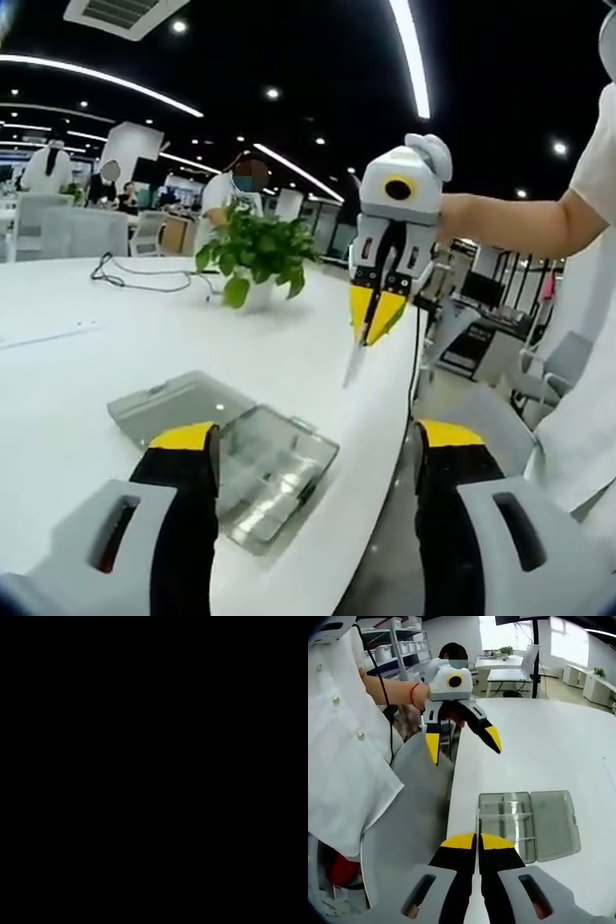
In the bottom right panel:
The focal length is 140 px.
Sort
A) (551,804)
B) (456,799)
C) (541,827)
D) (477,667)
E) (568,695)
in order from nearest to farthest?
(541,827) < (551,804) < (456,799) < (477,667) < (568,695)

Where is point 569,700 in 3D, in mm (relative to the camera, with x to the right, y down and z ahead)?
(2315, -1591, 2001)

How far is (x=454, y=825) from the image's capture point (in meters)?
0.310

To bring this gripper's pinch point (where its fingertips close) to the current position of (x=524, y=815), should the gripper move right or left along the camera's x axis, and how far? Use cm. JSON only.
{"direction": "right", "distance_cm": 11.2}

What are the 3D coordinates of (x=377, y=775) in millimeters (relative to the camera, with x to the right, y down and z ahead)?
(-152, 9, 209)

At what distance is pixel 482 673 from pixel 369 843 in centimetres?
337.9

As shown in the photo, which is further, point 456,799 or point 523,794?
point 456,799

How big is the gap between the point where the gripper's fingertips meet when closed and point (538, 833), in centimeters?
18.9

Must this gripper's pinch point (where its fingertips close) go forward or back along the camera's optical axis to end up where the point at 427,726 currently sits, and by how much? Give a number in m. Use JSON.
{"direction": "forward", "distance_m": 0.079}

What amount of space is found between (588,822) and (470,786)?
0.353 m

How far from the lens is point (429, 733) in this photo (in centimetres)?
20.0

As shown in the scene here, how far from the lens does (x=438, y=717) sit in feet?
0.706

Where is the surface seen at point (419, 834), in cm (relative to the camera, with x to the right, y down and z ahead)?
(-10.3, 14.8, 28.0)

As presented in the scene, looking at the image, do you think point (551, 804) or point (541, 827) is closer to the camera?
point (541, 827)

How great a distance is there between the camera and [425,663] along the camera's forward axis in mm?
2267

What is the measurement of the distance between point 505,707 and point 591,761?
18.62 inches

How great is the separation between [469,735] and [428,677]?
322 mm

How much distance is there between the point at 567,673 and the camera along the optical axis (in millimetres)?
2353

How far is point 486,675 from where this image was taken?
98.58 inches

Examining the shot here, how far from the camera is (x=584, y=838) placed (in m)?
0.199

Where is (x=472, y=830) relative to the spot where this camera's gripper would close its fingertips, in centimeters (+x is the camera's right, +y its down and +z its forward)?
(0.5, 7.7, 17.2)

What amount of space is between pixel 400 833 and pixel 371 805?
88 millimetres

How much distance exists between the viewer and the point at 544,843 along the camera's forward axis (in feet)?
0.701

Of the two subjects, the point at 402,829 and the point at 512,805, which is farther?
the point at 512,805

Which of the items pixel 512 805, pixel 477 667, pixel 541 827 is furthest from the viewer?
pixel 477 667

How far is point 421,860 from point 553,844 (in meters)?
0.290

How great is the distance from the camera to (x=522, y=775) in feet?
1.174
